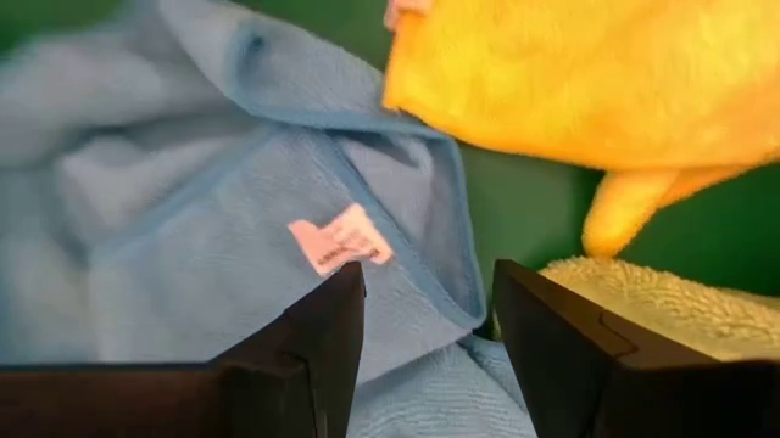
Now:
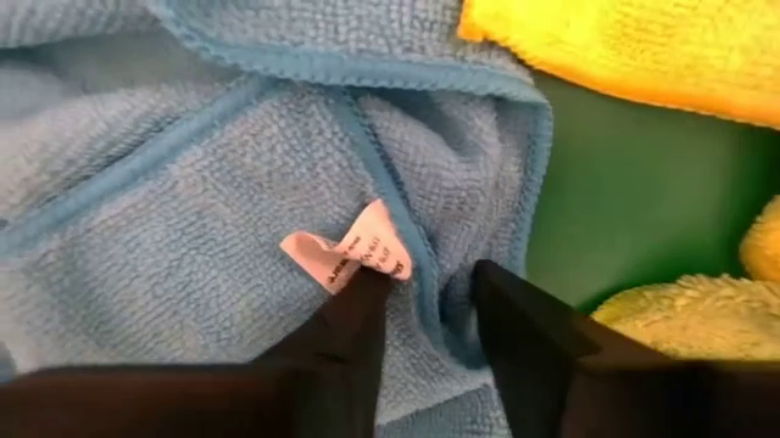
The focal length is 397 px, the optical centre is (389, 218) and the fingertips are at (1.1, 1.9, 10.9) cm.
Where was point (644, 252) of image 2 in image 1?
[528, 246]
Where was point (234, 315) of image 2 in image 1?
[254, 293]
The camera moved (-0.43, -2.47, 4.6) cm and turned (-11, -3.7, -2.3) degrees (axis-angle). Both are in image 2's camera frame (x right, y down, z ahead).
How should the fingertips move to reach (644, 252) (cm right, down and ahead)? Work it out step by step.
Match in image 1: (528, 246)
Lens distortion: small
Without the rotation = (528, 246) rotated by (11, 3.7, 2.3) degrees = (558, 176)
Shift in x = 558 - 644 = -86 px
Pixels from centre = 558 - 389 = 169 px
Depth = (focal length * move right - pixels from centre * move ahead) / shift = (397 * (-0.43) - 169 * 4.6) / (-86) = (-170.71 - 777.4) / (-86) = -948.11 / (-86) = 11.0 cm
Right of the camera = (x - centre x) * depth / focal length = (644 - 389) * 11.0 / 397 = 7.1 cm
Down from the camera = (y - centre y) * depth / focal length = (252 - 218) * 11.0 / 397 = 0.9 cm
Offset = (right, down, depth) - fingertips = (7.1, 0.9, 11.0) - (1.1, 1.9, 10.9) = (6.0, -1.0, 0.1) cm
Would the fingertips close on that exact spot? no
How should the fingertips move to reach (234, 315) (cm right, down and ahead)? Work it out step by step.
Match in image 1: (254, 293)
Lens distortion: small
Without the rotation = (254, 293) rotated by (11, 3.7, 2.3) degrees = (283, 210)
Shift in y = 210 - 315 = -105 px
Pixels from centre = 210 - 218 = -8 px
Depth = (focal length * move down - pixels from centre * move ahead) / shift = (397 * (-2.47) - (-8) * 4.6) / (-105) = (-980.59 - (-36.8)) / (-105) = -943.79 / (-105) = 9.0 cm
Right of the camera = (x - centre x) * depth / focal length = (234 - 389) * 9.0 / 397 = -3.5 cm
Down from the camera = (y - centre y) * depth / focal length = (315 - 218) * 9.0 / 397 = 2.2 cm
Offset = (right, down, depth) - fingertips = (-3.5, 2.2, 9.0) - (1.1, 1.9, 10.9) = (-4.6, 0.3, -1.9) cm
Would the fingertips close on that exact spot? maybe
